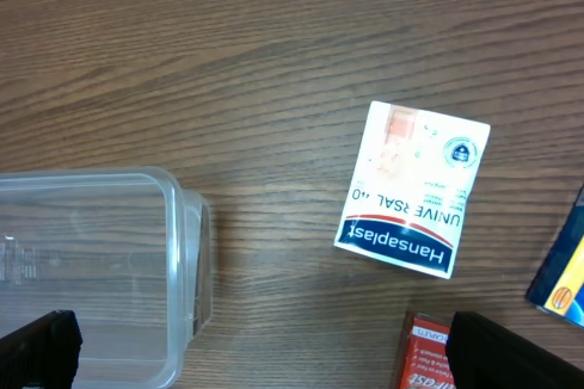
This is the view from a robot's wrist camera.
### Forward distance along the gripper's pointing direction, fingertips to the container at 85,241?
0.226 m.

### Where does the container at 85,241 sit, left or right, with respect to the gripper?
Left.

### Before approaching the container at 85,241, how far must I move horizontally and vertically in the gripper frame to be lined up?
Left by 0.158 m; down by 0.116 m.

